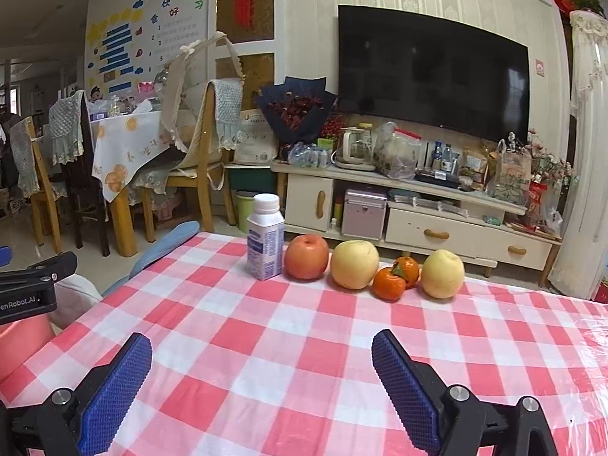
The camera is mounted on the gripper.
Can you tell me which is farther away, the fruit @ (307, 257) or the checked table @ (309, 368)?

the fruit

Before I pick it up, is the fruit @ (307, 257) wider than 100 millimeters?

no

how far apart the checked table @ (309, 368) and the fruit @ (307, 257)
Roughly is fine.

The distance is about 0.19 meters.

